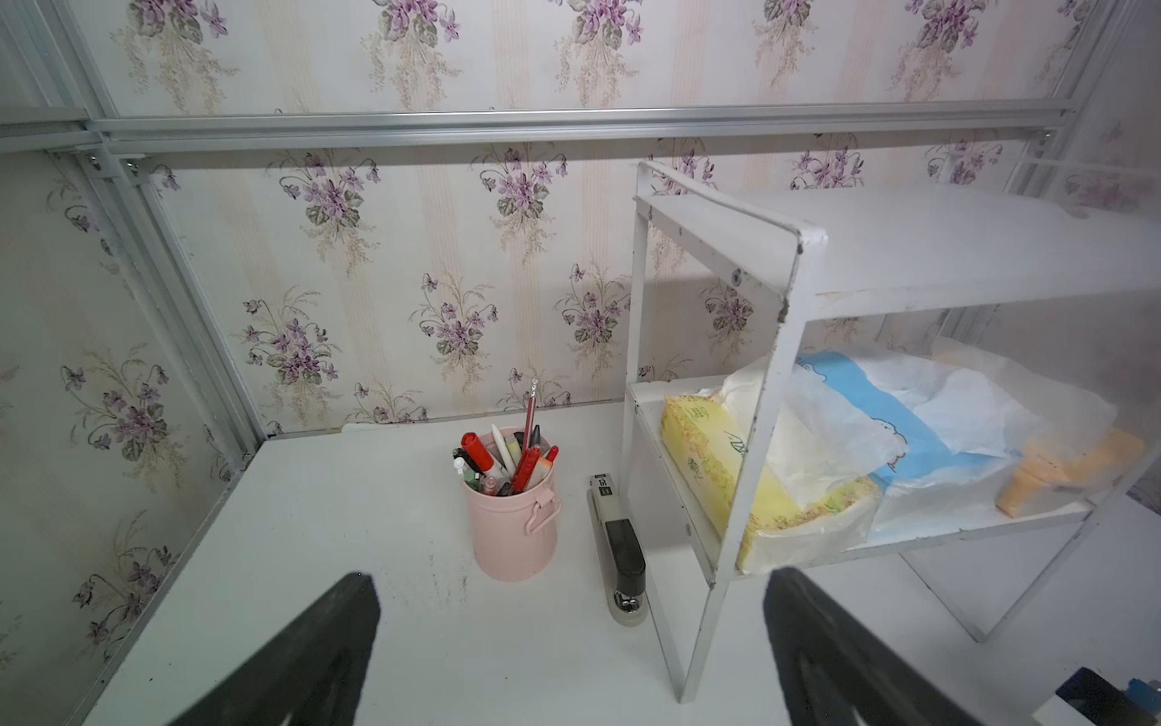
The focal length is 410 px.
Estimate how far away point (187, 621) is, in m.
0.388
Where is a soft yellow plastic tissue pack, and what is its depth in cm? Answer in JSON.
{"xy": [703, 437], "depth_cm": 28.6}
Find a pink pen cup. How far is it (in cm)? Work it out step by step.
Position in the image: (514, 523)
Opposite edges: (471, 533), (556, 516)
Size in pixels = sqrt((556 - 471)**2 + (533 - 516)**2) = 87 px
Physical size ~ 8.4 cm
Depth = focal length * physical size / size in pixels = 410 * 8.4 / 87 = 39.6 cm
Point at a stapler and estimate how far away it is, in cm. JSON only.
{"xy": [618, 548], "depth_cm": 38.6}
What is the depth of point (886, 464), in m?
0.252
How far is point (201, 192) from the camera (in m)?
0.457
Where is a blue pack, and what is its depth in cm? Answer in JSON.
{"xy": [929, 455], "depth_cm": 25.5}
